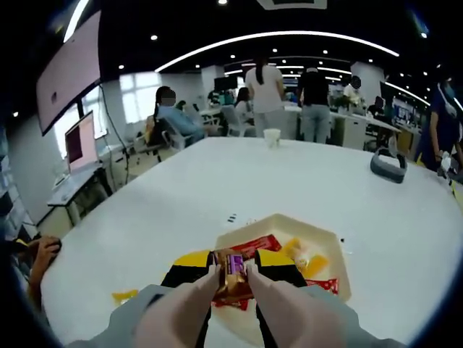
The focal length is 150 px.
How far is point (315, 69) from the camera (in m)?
1.405
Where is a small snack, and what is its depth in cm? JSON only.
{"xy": [234, 289], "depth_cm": 8.2}
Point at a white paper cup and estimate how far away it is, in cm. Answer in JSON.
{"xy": [272, 134], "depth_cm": 61.9}
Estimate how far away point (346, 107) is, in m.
1.985
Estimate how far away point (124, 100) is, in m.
3.272
